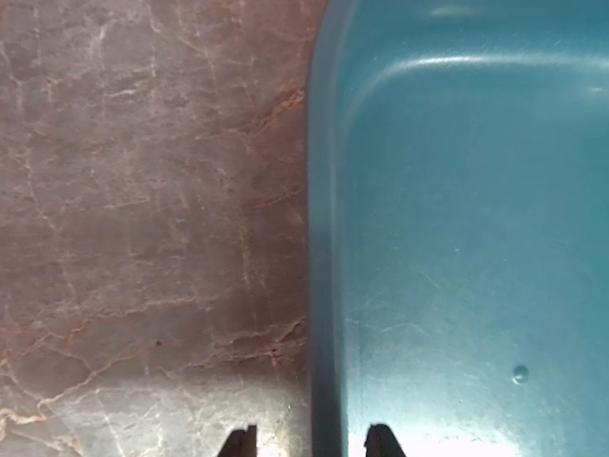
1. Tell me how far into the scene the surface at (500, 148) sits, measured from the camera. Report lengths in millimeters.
142 millimeters.
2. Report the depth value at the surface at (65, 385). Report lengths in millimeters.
136 millimeters.
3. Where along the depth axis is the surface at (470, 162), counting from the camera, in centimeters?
14.1 centimeters.
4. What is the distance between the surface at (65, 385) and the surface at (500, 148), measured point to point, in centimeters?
16.4 centimeters.
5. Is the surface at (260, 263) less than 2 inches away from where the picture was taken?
No.
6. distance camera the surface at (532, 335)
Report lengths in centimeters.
14.4 centimeters.
